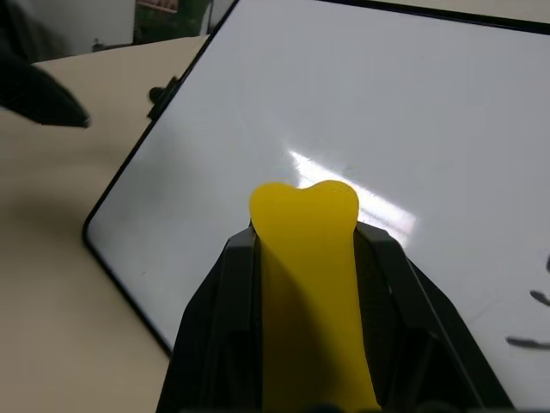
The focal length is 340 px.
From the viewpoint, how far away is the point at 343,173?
0.140m

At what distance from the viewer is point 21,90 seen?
172 millimetres

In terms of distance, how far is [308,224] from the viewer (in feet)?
0.301

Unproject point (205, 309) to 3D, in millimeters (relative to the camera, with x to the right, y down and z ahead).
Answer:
(-13, 21, 68)

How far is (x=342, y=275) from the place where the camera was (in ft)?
0.290

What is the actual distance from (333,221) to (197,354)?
4.9cm

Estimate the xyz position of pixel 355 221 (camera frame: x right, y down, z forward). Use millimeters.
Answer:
(23, 4, 93)

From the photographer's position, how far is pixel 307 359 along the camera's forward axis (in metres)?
0.081

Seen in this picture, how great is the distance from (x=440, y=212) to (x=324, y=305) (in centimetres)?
6.4

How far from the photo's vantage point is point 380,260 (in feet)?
0.246

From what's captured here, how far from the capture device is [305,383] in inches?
3.13

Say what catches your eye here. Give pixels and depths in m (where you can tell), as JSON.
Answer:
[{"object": "eraser", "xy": [305, 257], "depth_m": 0.089}, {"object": "whiteboard", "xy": [362, 113]}]

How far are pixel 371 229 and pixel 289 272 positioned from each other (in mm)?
26

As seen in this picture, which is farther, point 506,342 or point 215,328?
point 506,342

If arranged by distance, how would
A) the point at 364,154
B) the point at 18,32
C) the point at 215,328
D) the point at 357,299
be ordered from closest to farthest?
the point at 215,328 → the point at 357,299 → the point at 364,154 → the point at 18,32

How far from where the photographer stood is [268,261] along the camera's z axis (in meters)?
0.089

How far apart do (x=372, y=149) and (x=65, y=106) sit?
15.6 cm

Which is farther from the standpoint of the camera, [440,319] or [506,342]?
[506,342]
